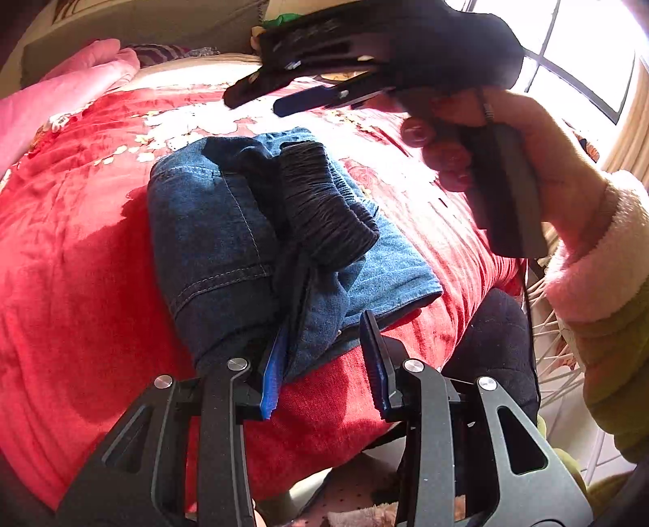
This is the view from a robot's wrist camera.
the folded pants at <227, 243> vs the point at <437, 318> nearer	folded pants at <227, 243>
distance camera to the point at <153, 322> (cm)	12.3
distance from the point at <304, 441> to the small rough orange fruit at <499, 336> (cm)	Small rough orange fruit not visible.
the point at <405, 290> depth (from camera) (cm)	17.0
